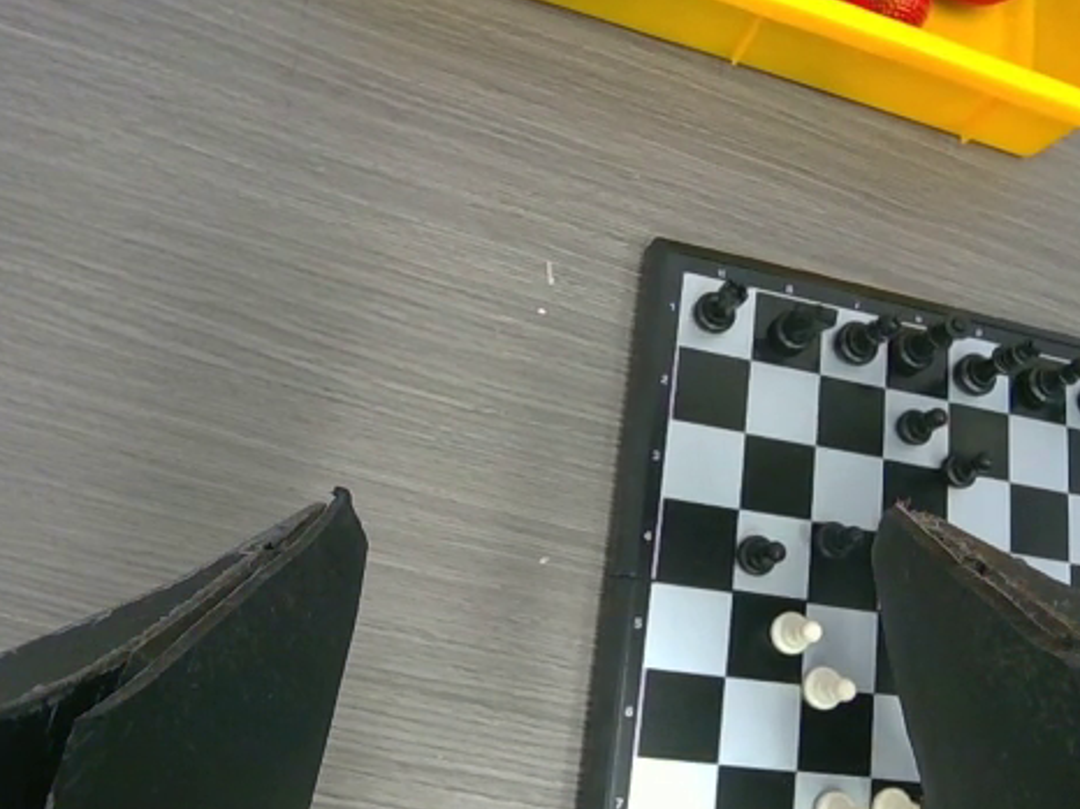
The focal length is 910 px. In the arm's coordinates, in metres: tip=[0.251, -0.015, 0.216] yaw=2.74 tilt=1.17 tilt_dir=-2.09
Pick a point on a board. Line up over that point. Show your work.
Board: pixel (747, 441)
Spot straight below the gripper: (479, 613)
Offset right in the picture ≈ 0.101 m
Offset up in the picture ≈ 0.069 m
Picture right, in the arm's axes = (cos(yaw), sin(yaw)) = (cos(2.74), sin(2.74)) = (-0.920, 0.391)
Picture up, in the arm's axes = (-sin(yaw), cos(yaw)) = (-0.391, -0.920)
Move = offset right × picture right + offset up × picture up = 0.101 × (-0.920, 0.391) + 0.069 × (-0.391, -0.920) = (-0.120, -0.024) m
Goal = tip + move = (0.251, -0.015) + (-0.120, -0.024) = (0.131, -0.039) m
Length of the move = √((-0.120)² + (-0.024)²) = 0.122 m
Lined up to begin with (within 0.02 m)? 0.122 ≥ 0.02, so no
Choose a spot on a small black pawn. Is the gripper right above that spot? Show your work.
Small black pawn: pixel (759, 552)
Spot straight below the gripper: (479, 613)
Offset right in the picture ≈ 0.102 m
Offset up in the picture ≈ 0.024 m
Picture right, in the arm's axes = (cos(yaw), sin(yaw)) = (cos(2.74), sin(2.74)) = (-0.920, 0.391)
Picture up, in the arm's axes = (-sin(yaw), cos(yaw)) = (-0.391, -0.920)
Move = offset right × picture right + offset up × picture up = 0.102 × (-0.920, 0.391) + 0.024 × (-0.391, -0.920) = (-0.103, 0.018) m
Goal = tip + move = (0.251, -0.015) + (-0.103, 0.018) = (0.148, 0.003) m
Length of the move = √((-0.103)² + 0.018²) = 0.105 m
Lined up (within 0.02 m)? 0.105 ≥ 0.02, so no
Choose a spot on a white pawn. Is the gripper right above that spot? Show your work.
White pawn: pixel (823, 689)
Spot straight below the gripper: (479, 613)
Offset right in the picture ≈ 0.129 m
Offset up in the picture ≈ -0.027 m
Picture right, in the arm's axes = (cos(yaw), sin(yaw)) = (cos(2.74), sin(2.74)) = (-0.920, 0.391)
Picture up, in the arm's axes = (-sin(yaw), cos(yaw)) = (-0.391, -0.920)
Move = offset right × picture right + offset up × picture up = 0.129 × (-0.920, 0.391) + (-0.027) × (-0.391, -0.920) = (-0.108, 0.075) m
Goal = tip + move = (0.251, -0.015) + (-0.108, 0.075) = (0.143, 0.060) m
Length of the move = √((-0.108)² + 0.075²) = 0.131 m
Lined up (within 0.02 m)? 0.131 ≥ 0.02, so no
